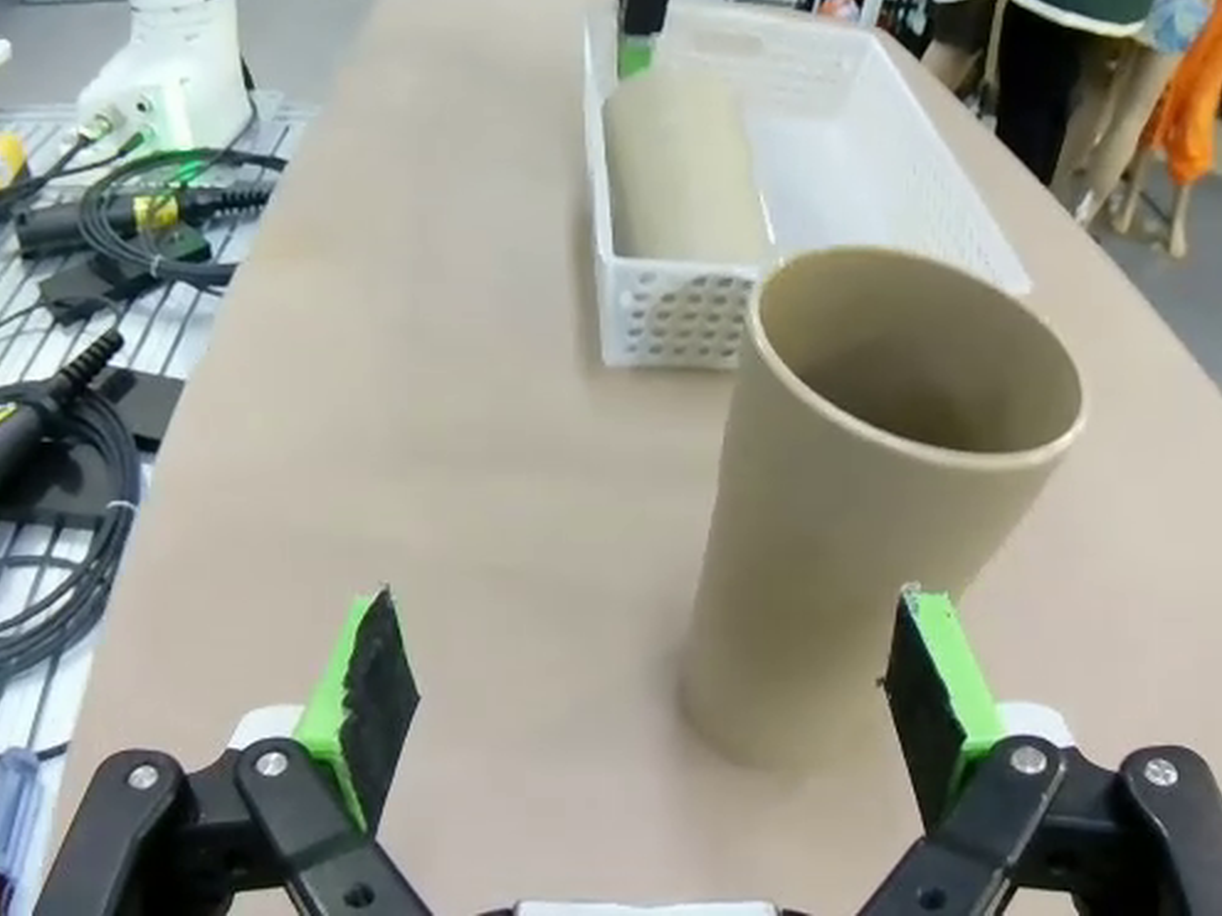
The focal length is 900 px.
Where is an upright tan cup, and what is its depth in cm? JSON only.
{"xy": [880, 497], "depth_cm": 18.3}
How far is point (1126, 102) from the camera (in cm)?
201.1
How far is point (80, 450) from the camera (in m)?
0.494
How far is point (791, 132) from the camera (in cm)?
63.9
